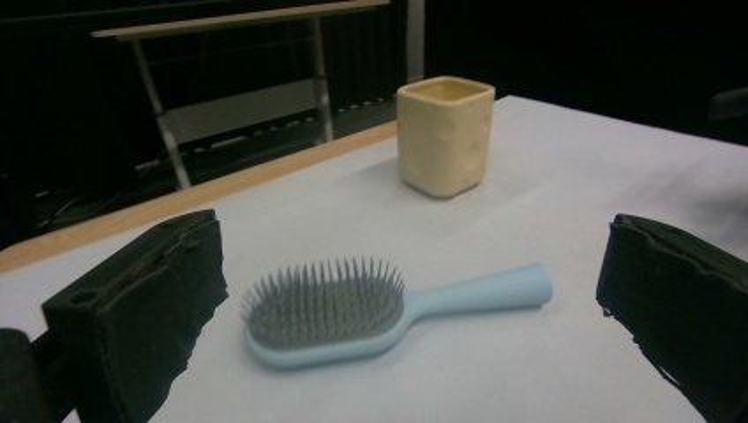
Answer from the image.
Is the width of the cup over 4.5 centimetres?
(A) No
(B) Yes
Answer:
(B)
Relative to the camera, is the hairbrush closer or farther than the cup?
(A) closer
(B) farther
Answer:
(A)
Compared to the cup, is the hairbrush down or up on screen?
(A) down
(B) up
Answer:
(A)
